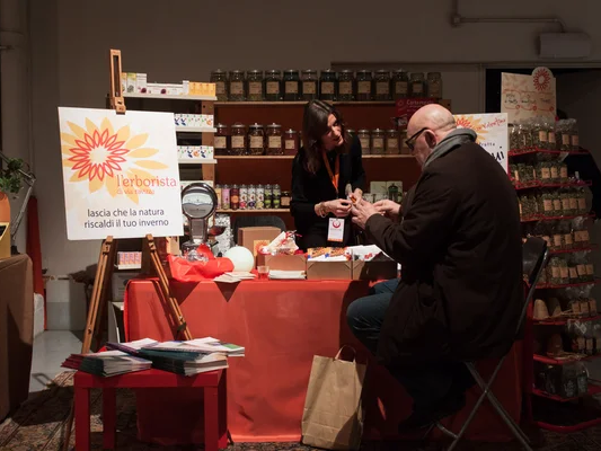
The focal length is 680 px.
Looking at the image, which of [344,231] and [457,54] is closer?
[344,231]

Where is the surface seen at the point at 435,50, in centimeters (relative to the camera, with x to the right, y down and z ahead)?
(130, -169, 653)

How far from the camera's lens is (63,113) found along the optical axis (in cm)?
306

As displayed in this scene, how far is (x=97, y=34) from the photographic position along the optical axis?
20.7 ft

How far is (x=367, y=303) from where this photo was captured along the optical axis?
280 cm

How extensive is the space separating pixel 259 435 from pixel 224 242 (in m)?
2.21

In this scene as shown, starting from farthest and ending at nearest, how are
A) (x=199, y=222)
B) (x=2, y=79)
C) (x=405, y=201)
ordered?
(x=2, y=79)
(x=199, y=222)
(x=405, y=201)

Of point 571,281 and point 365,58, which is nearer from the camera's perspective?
point 571,281

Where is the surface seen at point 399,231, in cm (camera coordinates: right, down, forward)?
(37, 2, 251)

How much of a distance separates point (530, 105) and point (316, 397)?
2193 mm

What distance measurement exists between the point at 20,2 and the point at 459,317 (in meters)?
5.23

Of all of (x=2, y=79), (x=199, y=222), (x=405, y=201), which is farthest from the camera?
(x=2, y=79)

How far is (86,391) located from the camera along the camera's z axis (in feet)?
8.78

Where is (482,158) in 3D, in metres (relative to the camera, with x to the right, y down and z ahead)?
(0.66, -0.24, 2.47)

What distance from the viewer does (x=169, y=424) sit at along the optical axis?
3.16m

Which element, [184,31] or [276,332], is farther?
[184,31]

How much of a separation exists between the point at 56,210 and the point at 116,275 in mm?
1859

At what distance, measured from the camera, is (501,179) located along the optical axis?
8.10 ft

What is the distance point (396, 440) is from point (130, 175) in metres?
1.78

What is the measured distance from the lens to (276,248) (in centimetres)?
336

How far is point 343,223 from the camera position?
11.3ft

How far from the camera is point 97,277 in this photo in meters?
3.10

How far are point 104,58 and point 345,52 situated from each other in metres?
2.28
